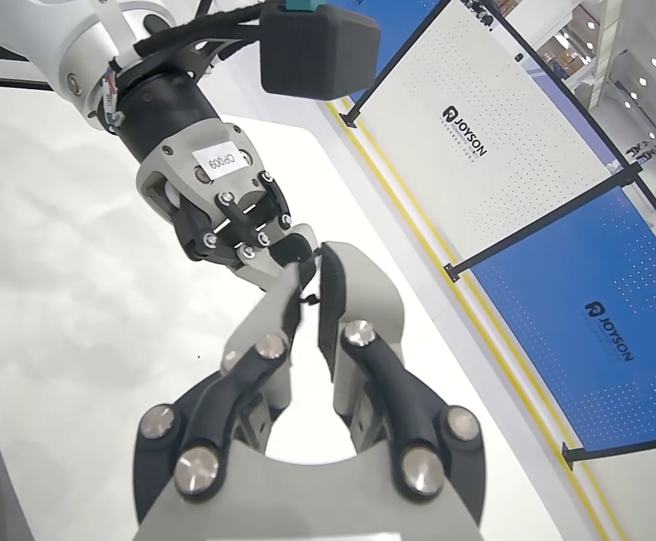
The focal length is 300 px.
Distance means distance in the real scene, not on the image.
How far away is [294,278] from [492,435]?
60.7 cm

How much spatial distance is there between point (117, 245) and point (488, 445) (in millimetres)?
626

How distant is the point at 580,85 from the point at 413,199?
5824 millimetres

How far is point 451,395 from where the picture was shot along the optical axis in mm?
529

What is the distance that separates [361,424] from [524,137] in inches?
69.70

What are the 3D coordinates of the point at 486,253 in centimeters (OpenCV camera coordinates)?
(87.5, -9.0, 169.8)

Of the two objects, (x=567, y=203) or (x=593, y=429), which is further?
(x=593, y=429)

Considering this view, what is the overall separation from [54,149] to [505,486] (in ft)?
2.576

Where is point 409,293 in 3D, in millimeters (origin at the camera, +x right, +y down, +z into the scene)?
(152, 45, 587)

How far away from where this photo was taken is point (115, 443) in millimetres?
240

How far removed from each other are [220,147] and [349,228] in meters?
0.395

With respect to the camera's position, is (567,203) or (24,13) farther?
(567,203)

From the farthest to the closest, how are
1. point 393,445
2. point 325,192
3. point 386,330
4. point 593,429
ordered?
point 593,429 > point 325,192 > point 386,330 > point 393,445

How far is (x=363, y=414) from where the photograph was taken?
0.081m

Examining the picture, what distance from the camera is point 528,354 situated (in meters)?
1.846

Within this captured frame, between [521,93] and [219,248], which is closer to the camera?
[219,248]

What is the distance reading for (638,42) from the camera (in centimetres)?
413.3

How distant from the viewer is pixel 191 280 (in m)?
0.336

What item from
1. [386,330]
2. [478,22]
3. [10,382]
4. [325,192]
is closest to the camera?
[386,330]

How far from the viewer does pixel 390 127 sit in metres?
1.740

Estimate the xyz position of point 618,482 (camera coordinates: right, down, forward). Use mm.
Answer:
(1790, 1319, 1836)

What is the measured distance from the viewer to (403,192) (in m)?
1.824

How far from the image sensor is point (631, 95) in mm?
4851
